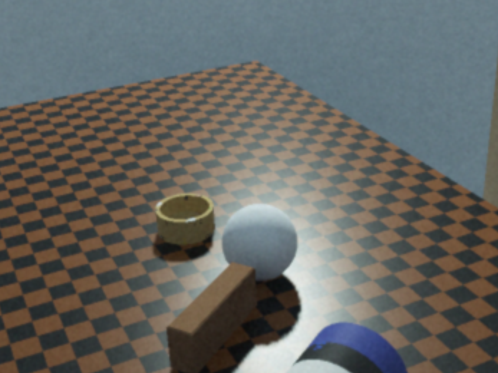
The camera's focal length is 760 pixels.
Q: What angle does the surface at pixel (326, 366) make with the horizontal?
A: 3 deg
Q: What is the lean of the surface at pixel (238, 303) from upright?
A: 0 deg
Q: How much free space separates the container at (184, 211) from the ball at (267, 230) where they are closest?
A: 0.03 meters
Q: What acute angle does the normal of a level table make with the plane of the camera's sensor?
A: 27 deg
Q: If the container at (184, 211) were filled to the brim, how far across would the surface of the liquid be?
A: 0.03 meters
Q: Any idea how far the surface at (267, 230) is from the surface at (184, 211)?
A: 0.10 meters
